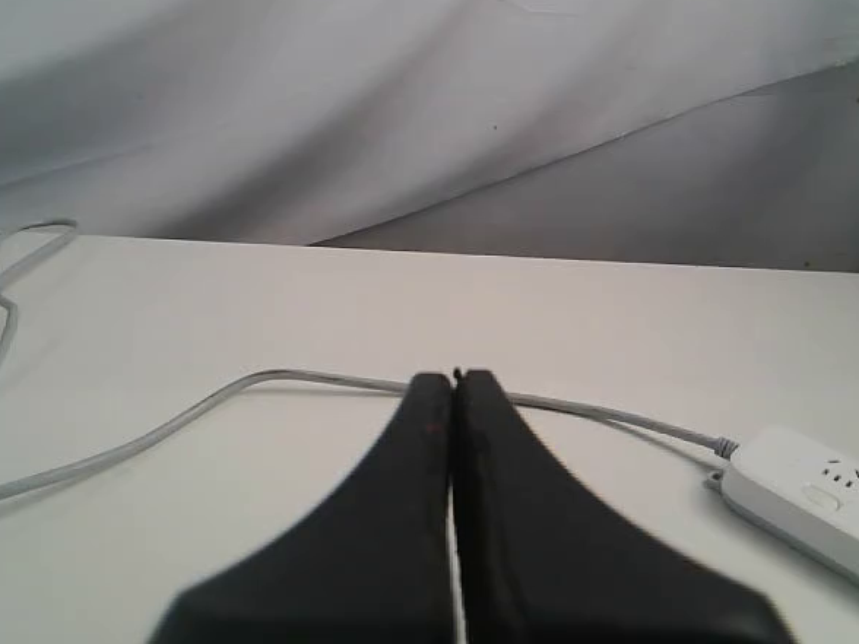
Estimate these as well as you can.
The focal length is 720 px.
[INFO] L/R of the strip at pixel (837, 506) w.r.t. gripper: Right.
[INFO] estimated depth of the strip at pixel (837, 506): 37.9 centimetres.
[INFO] the strip at pixel (837, 506) vertical displacement from fingertip boresight, wrist camera: 18.1 centimetres down.
